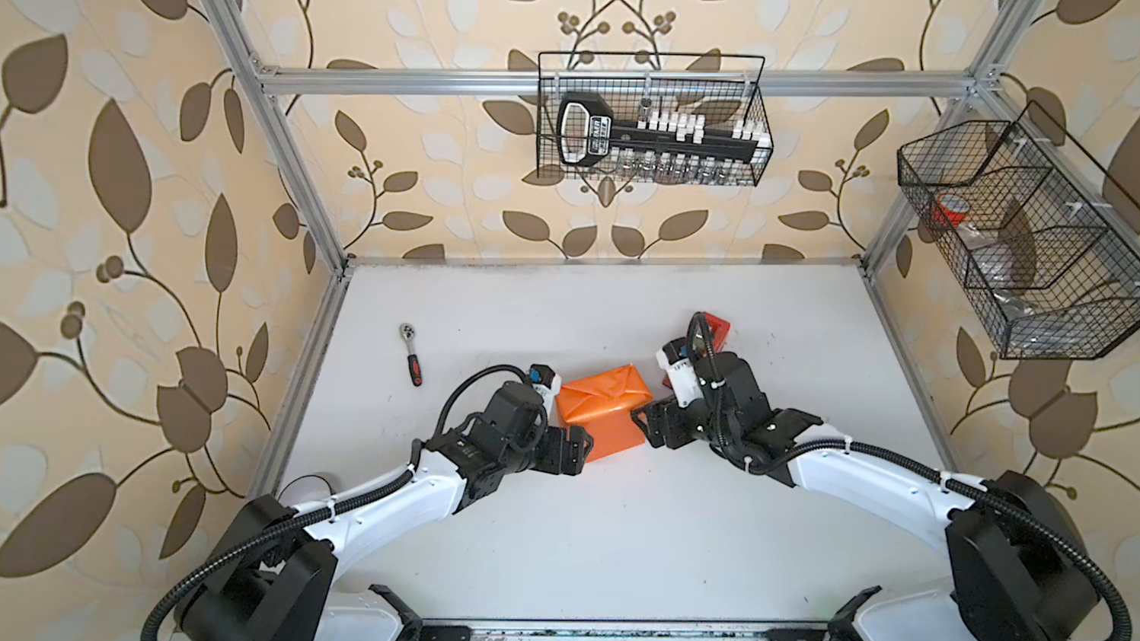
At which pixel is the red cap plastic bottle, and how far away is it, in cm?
(997, 258), 80.3 cm
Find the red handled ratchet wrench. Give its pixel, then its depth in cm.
(407, 332), 108.8 cm
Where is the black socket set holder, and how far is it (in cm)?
(586, 129), 85.2 cm
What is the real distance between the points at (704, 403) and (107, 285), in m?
0.732
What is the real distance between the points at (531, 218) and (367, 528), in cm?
79.7
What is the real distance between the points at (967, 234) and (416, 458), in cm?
83.9
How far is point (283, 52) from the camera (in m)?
0.919
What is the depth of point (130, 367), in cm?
70.6
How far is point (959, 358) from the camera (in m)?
1.006
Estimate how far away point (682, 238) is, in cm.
121.6
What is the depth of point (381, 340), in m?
1.102
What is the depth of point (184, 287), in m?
0.785
